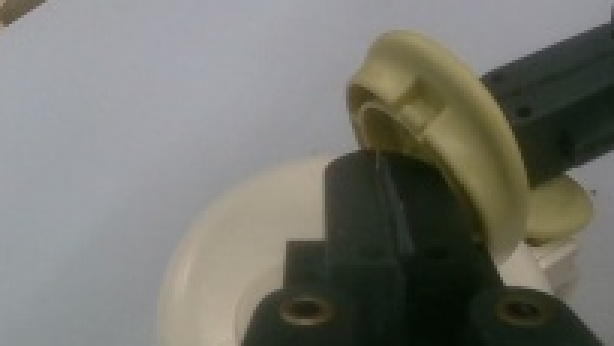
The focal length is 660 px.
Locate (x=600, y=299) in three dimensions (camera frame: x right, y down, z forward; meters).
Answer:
(0.119, 0.051, 0.263)

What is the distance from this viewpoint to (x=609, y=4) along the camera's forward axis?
40.6cm

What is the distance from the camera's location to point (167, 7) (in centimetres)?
36.8

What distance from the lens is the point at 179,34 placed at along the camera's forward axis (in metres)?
0.353

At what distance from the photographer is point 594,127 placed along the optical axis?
0.136 metres

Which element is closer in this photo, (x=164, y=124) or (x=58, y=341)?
(x=58, y=341)

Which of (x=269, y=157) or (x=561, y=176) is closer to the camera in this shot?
(x=561, y=176)

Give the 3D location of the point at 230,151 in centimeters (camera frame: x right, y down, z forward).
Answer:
(-3.5, -1.0, 30.0)

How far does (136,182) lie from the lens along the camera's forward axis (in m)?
0.283

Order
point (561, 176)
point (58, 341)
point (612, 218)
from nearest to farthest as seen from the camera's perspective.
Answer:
point (561, 176) → point (58, 341) → point (612, 218)

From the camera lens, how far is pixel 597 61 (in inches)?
5.42

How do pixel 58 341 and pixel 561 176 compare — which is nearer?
pixel 561 176

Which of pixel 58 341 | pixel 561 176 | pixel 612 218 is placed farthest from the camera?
pixel 612 218

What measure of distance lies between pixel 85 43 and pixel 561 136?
0.273 m

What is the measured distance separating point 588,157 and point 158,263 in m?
0.172

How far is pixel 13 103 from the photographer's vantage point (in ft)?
1.012

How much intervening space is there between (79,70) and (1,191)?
0.263 ft

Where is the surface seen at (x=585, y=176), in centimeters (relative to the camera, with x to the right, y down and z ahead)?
(13.2, 0.1, 30.8)

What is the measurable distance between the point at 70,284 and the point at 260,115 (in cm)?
11.8

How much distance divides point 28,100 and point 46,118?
0.016 m

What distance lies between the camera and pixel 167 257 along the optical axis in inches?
10.24

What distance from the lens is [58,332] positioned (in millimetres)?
236

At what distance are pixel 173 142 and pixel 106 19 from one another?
0.102 m
